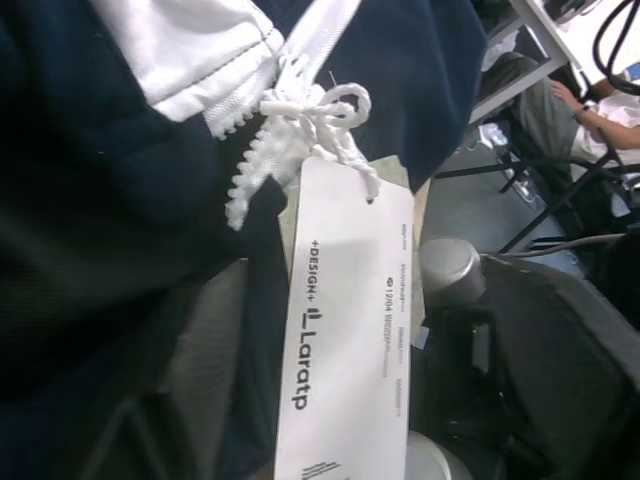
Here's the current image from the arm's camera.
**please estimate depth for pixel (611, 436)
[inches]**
roughly 2.4 in

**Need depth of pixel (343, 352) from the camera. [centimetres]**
roughly 11.7 cm

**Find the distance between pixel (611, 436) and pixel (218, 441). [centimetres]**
roughly 6.6 cm

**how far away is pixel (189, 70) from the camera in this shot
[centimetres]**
roughly 8.4 cm

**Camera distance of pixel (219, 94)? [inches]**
roughly 3.6 in

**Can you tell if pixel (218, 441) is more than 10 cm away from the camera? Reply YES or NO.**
NO

